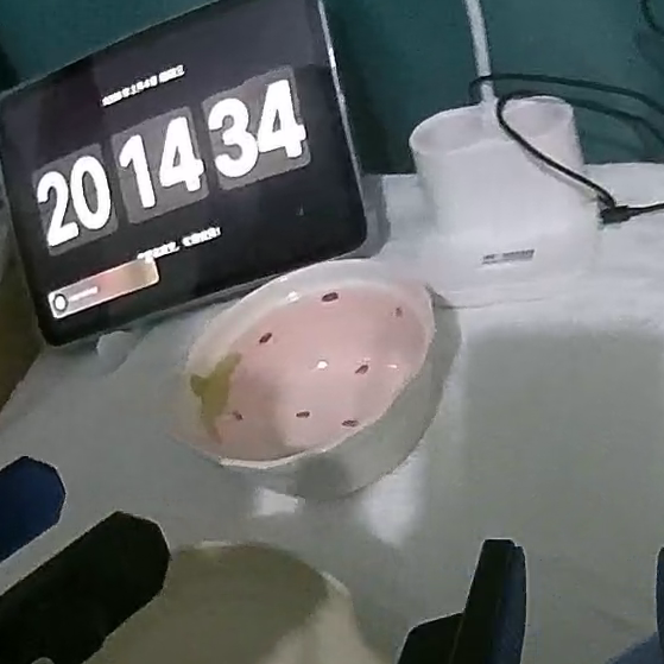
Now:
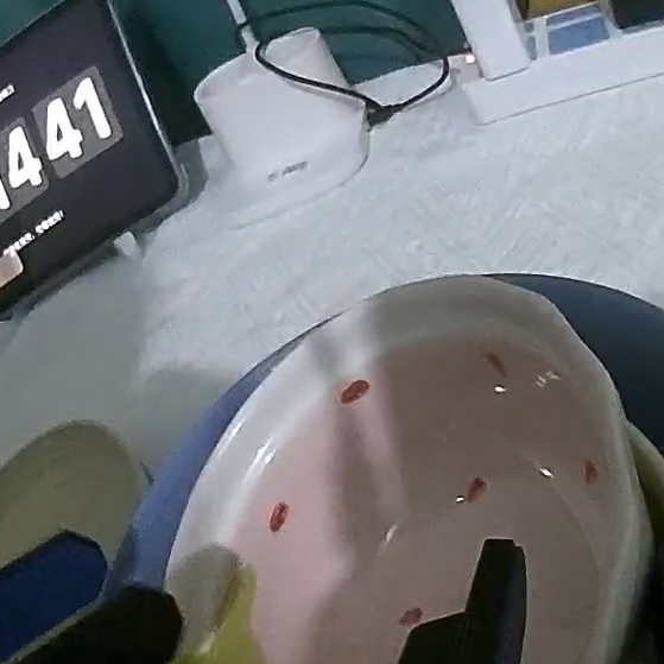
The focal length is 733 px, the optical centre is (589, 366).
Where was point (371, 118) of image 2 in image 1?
[604, 215]
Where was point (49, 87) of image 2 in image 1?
[228, 80]
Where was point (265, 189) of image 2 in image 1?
[477, 272]
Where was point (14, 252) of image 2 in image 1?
[151, 259]
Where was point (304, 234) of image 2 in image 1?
[531, 344]
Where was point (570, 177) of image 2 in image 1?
out of view
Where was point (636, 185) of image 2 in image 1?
out of view
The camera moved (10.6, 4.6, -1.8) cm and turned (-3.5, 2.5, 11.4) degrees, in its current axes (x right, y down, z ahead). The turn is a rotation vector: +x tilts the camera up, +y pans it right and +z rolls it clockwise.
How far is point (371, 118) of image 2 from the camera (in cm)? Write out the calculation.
In image 1: (604, 215)
Lens distortion: too large to triangulate
Depth ≈ 42.0 cm
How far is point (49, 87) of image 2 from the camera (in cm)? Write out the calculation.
In image 1: (228, 80)
Lens distortion: too large to triangulate
Depth ≈ 36.7 cm
